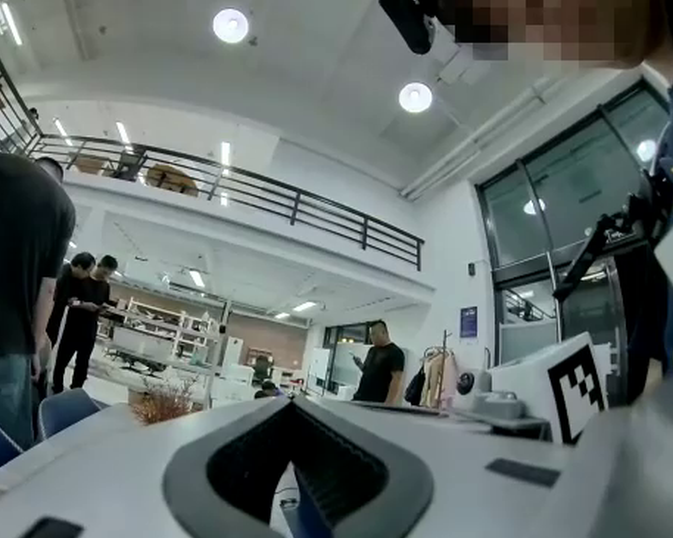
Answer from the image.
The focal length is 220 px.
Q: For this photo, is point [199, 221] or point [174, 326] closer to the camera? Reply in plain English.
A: For point [199, 221] versus point [174, 326], closer to the camera is point [174, 326].
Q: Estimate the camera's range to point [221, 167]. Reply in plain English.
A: The depth at point [221, 167] is 299 cm.
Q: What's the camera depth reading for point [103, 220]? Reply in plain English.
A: Point [103, 220] has a depth from the camera of 192 cm.
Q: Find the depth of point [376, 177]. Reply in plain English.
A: The z-distance from the camera to point [376, 177] is 452 cm.
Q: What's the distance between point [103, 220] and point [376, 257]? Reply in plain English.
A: The straight-line distance between point [103, 220] and point [376, 257] is 395 cm.
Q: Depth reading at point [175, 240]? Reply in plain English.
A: From where the picture was taken, point [175, 240] is about 307 cm away.
